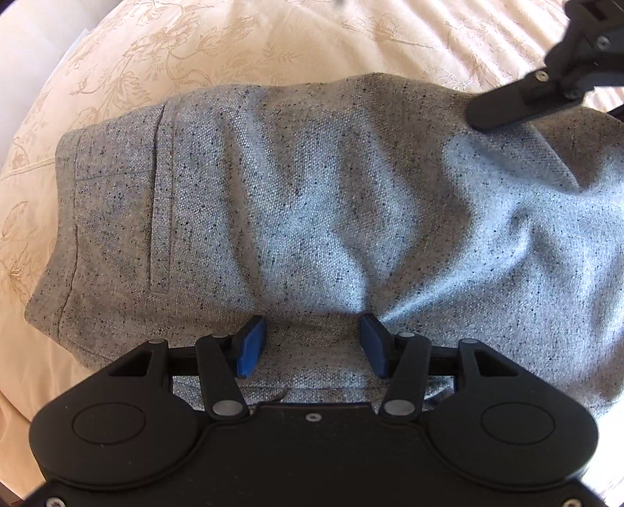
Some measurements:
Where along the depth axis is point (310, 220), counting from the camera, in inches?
5.2
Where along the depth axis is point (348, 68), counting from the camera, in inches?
7.0
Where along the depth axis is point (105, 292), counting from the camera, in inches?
5.7
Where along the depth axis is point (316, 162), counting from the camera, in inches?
4.9
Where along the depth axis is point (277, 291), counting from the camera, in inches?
5.4
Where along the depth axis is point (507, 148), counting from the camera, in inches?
4.1
